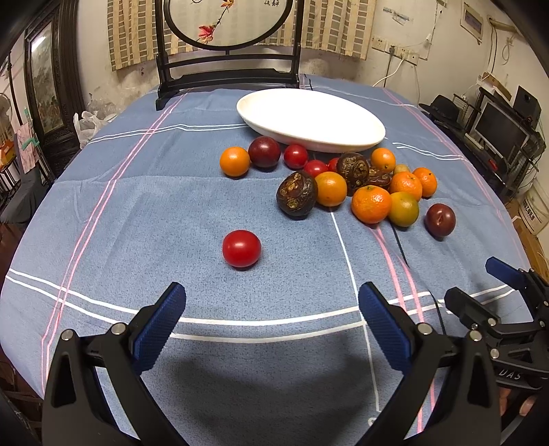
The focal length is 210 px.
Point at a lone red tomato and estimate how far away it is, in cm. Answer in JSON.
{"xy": [242, 248], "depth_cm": 15.7}
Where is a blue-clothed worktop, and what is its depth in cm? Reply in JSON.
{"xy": [137, 205], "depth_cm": 20.8}
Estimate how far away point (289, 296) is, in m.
0.16
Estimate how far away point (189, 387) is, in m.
0.11
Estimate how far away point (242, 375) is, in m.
0.12
